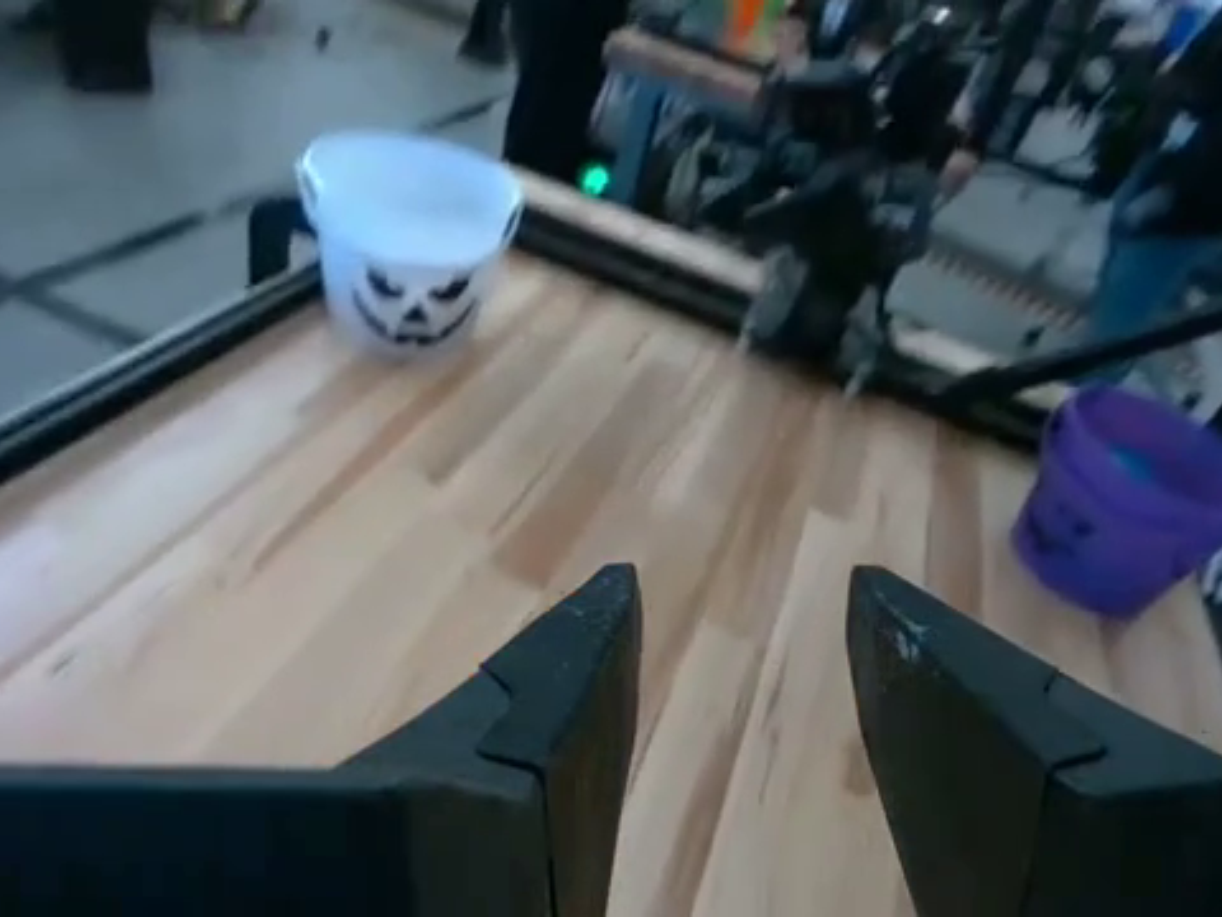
Prompt: If the purple bucket located at (1149,495) were pushed directly toward the centre of the photo, which way would it move in the image, left or right?
Response: left

Prompt: If this photo were cut into a left photo and a right photo, which one, left or right, would the purple bucket located at (1149,495) mostly be missing from?
Response: left

Prompt: Would the white pumpkin-faced bucket located at (421,245) be right of centre in a horizontally flipped copy of this image?
Response: yes

